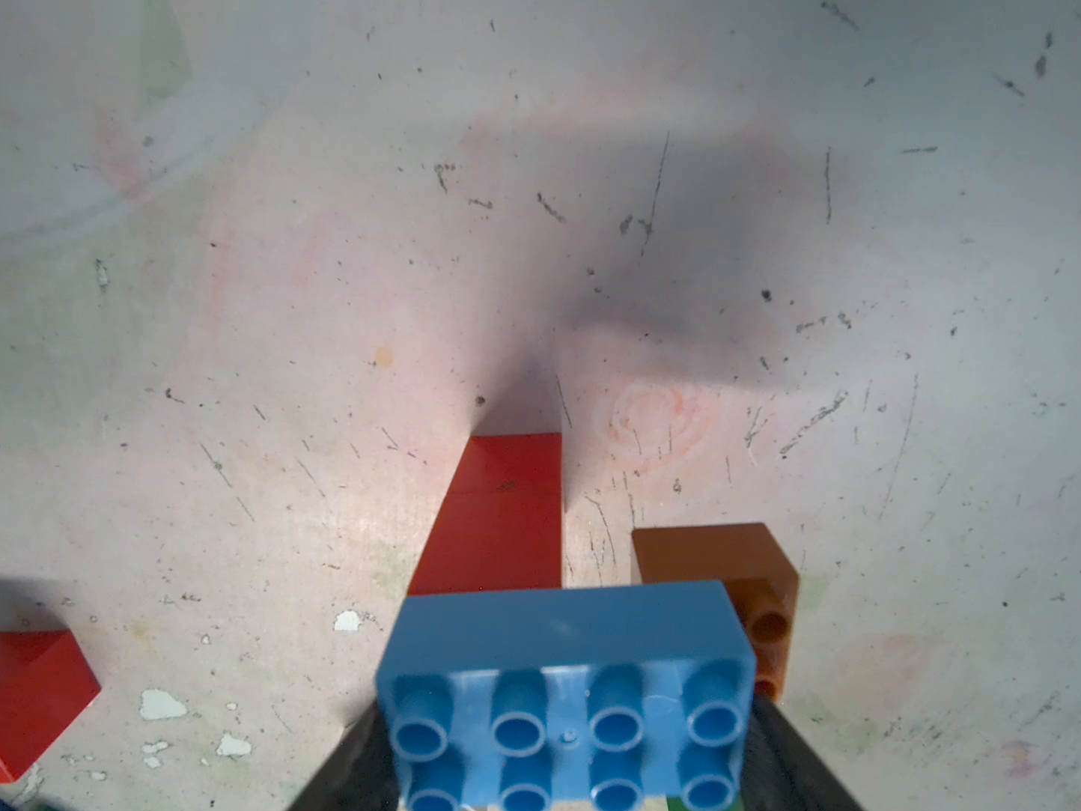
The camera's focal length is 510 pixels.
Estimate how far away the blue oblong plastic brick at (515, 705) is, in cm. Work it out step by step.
Real size ≈ 5.7 cm
Endpoints: (384, 711), (751, 695)
Size in pixels = √((751 - 384)² + (711 - 695)²) = 367 px
Distance = focal length · real size / size in pixels = 510 · 5.7 / 367 = 7.9 cm
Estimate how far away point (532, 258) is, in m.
0.153
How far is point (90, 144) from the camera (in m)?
0.143
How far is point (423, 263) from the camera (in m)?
0.154
